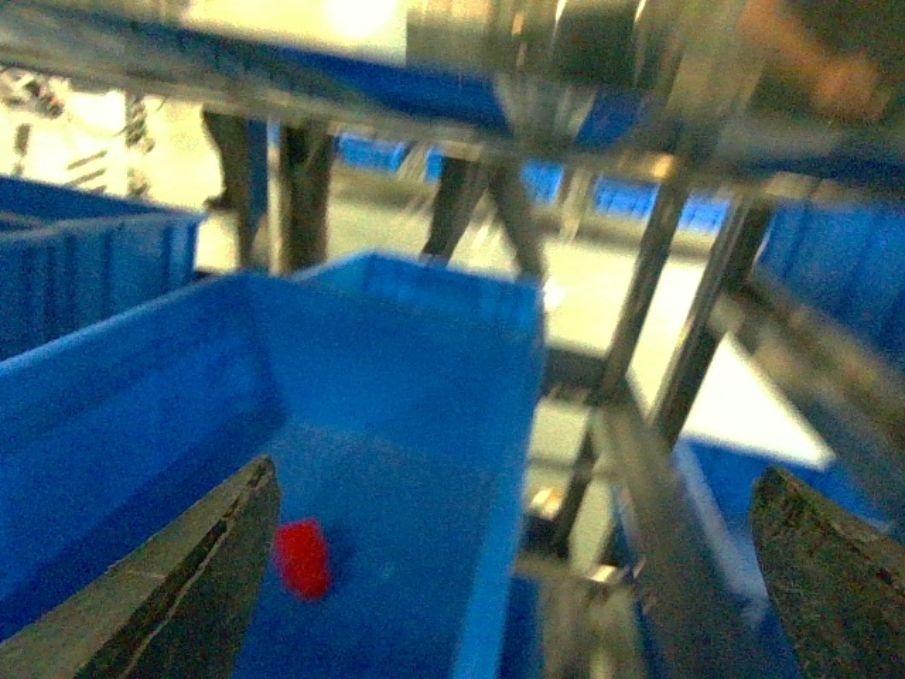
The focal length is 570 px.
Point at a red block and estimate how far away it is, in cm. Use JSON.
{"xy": [300, 556], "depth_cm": 42.7}
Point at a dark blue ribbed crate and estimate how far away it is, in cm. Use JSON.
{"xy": [143, 410], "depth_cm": 46.9}
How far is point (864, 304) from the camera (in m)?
0.667
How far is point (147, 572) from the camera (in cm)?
7.0
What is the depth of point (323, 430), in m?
0.635
